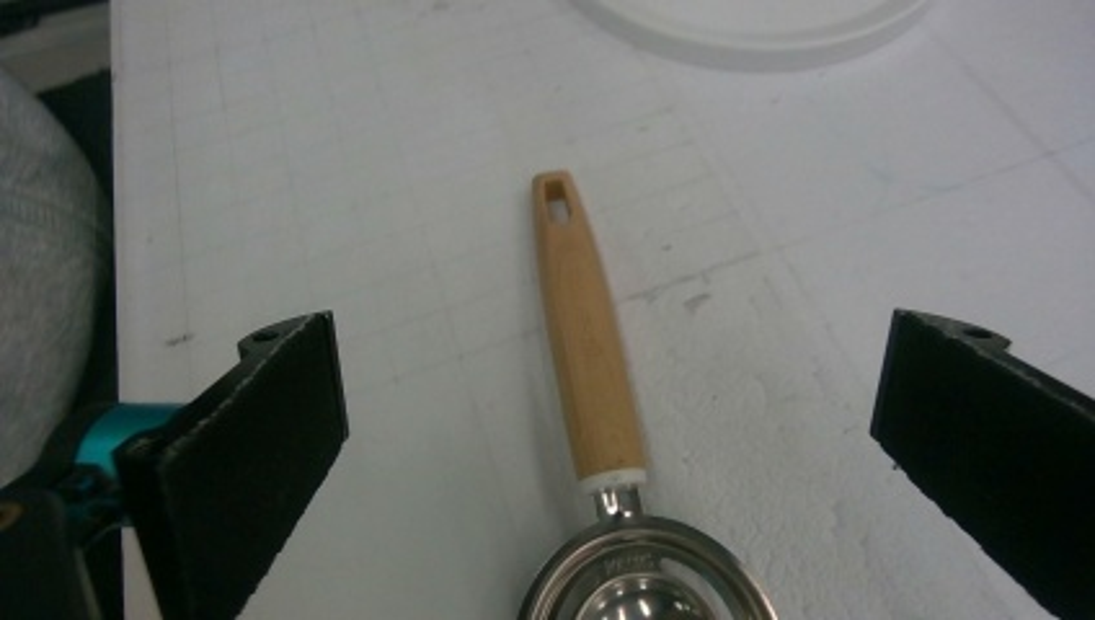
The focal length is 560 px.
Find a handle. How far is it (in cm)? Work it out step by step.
Pixel: (582, 331)
Endpoints: (551, 336), (615, 324)
Size in the image = sqrt((615 - 551)^2 + (336 - 324)^2) = 65 px
True size ≈ 2.1 cm
Distance from the camera = focal length * true size / size in the image = 560 * 2.1 / 65 = 18.1 cm
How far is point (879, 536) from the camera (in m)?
0.169
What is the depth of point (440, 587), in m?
0.169
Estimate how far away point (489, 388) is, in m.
0.195
